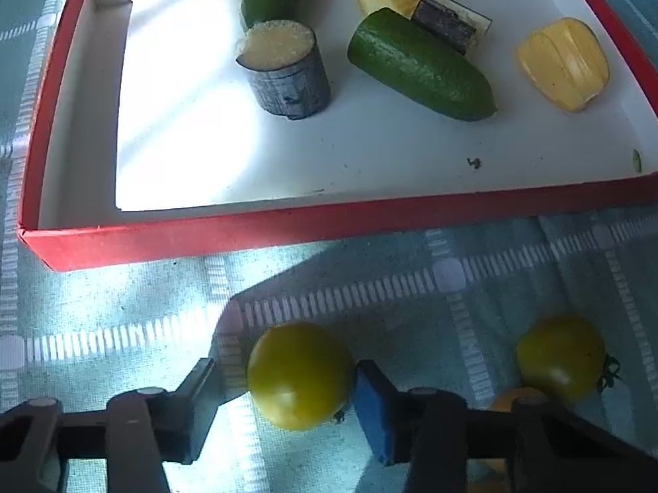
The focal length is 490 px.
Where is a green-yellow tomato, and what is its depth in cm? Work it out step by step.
Position in the image: (299, 375)
Opposite edges: (296, 431), (303, 323)
Size in the image = sqrt((303 - 296)^2 + (431 - 323)^2) = 108 px
Physical size ≈ 3.5 cm
Depth = focal length * physical size / size in the image = 490 * 3.5 / 108 = 15.9 cm
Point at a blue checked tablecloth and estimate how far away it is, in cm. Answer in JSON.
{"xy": [633, 293], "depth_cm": 19.0}
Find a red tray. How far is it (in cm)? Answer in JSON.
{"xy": [356, 226], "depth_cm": 18.1}
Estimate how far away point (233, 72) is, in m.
0.23
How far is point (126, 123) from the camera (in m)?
0.22
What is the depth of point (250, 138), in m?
0.21
